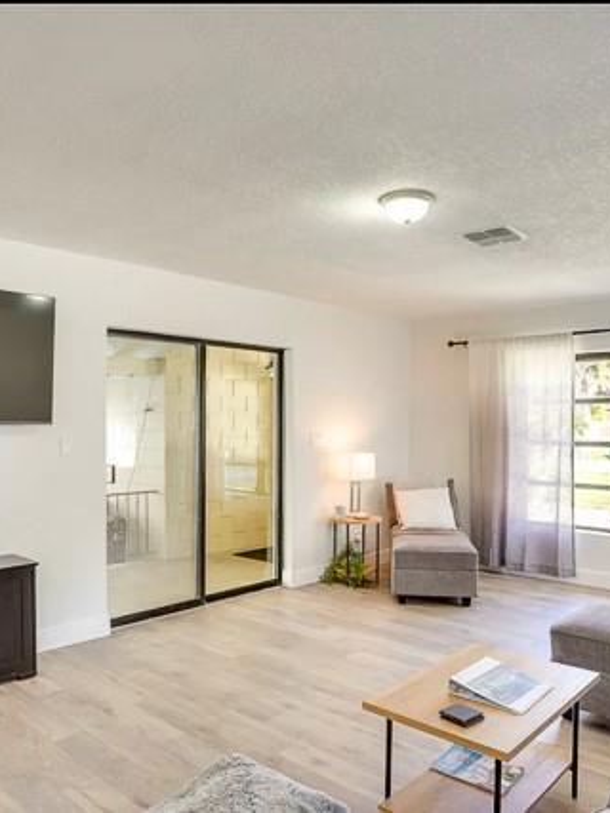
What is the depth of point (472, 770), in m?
2.426
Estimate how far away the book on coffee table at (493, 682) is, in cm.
240.4
